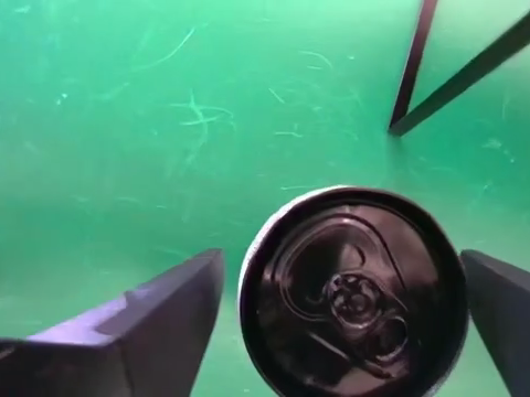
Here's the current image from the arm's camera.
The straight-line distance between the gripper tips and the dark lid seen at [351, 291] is 17mm.
